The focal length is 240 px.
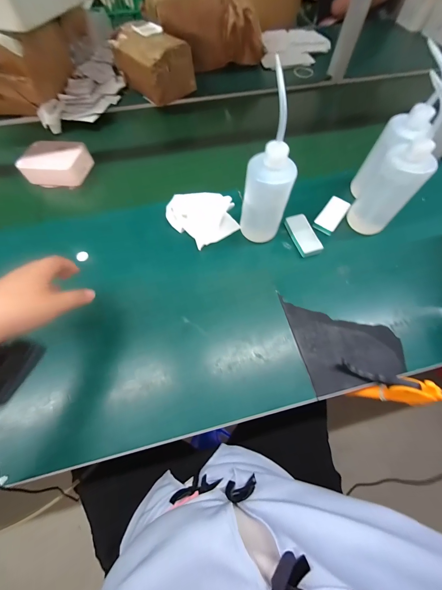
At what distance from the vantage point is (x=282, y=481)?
0.301 metres

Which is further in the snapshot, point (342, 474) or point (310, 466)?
point (342, 474)

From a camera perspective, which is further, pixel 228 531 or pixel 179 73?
pixel 179 73

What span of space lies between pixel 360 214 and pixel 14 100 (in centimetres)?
88.3

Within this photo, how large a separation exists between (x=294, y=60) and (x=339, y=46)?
18.1 centimetres

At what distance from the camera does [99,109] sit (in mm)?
644

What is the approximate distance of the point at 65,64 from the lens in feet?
2.258

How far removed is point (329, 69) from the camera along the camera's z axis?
74.9 centimetres

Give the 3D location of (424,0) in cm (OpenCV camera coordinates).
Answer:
(75.1, -108.9, 87.0)

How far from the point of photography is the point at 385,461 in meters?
0.759

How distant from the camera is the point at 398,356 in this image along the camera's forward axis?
1.231ft

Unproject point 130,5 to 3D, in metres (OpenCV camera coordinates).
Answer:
(-0.397, -1.269, 1.033)

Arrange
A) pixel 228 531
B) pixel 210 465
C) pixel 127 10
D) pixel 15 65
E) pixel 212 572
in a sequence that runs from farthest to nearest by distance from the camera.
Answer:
pixel 127 10, pixel 15 65, pixel 210 465, pixel 228 531, pixel 212 572

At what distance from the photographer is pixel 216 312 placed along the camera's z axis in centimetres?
46.4

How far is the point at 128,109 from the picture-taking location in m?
0.654

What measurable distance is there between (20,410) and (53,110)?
72.7 centimetres

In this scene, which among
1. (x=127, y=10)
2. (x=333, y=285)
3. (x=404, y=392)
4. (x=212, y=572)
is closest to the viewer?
(x=212, y=572)

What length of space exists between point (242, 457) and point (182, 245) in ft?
1.304

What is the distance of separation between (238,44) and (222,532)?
3.621 feet

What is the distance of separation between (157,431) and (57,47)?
1.015 meters

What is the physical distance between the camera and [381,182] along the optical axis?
398 mm

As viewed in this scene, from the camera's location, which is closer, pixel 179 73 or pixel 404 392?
pixel 404 392

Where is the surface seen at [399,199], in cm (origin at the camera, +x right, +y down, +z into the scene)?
(30.8, -16.5, 40.6)
